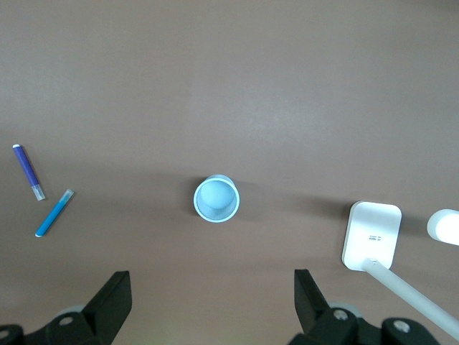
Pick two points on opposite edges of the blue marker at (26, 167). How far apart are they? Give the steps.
Actual span ≈ 13.2 cm
Edges: (16, 144), (42, 199)
Span in the image = sqrt((42 - 16)^2 + (199 - 144)^2) = 61 px
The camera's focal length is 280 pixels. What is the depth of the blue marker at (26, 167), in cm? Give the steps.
Depth = focal length * actual span / span in the image = 280 * 13.2 / 61 = 60.6 cm
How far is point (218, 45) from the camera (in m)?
0.60
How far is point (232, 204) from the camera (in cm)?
59.5
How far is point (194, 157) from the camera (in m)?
0.63
